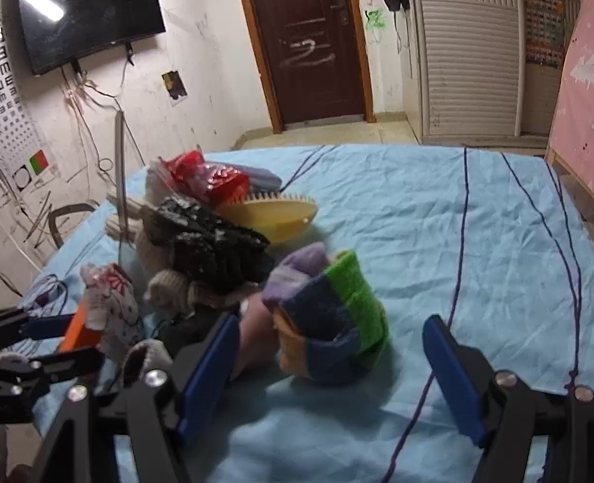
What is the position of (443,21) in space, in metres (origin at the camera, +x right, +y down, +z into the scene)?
(0.815, -1.316, 1.245)

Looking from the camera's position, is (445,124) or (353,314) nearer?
(353,314)

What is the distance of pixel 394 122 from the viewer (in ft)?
7.460

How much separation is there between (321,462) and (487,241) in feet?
0.559

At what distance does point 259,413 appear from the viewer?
0.126 metres

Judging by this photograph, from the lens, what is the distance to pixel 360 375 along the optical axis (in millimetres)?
128

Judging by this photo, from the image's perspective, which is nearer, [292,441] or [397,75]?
[292,441]

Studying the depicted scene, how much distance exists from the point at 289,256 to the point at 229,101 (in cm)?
258.0

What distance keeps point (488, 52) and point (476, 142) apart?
0.659 metres

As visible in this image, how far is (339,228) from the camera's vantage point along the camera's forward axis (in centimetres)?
21.9

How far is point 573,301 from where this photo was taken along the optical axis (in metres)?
0.118

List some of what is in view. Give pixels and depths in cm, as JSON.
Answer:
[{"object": "box", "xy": [82, 328], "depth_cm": 13.5}, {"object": "yellow comb-edged bowl", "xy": [273, 217], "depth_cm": 20.1}, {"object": "striped knit hat", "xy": [331, 314], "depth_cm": 11.7}]

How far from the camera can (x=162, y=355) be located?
11.1 centimetres

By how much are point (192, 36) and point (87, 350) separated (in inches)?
89.82

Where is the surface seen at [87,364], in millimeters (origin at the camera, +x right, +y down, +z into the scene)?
(-136, 76, 143)

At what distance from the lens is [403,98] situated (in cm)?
216.2

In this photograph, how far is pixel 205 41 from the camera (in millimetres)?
1885

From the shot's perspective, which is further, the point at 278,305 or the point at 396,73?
the point at 396,73
